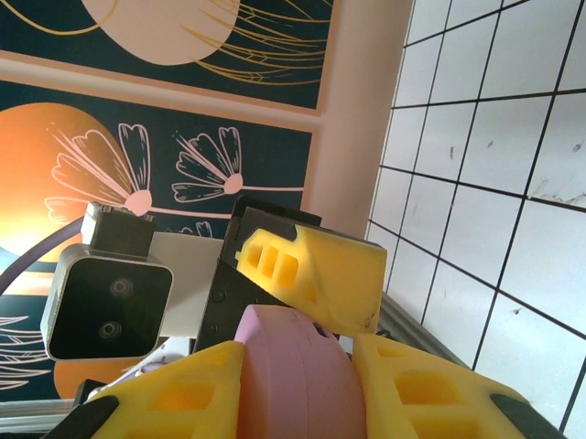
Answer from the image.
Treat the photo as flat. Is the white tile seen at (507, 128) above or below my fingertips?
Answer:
above
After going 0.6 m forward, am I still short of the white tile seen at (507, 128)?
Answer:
no
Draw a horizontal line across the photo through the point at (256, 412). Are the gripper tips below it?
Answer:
no
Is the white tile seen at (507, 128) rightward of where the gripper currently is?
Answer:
yes
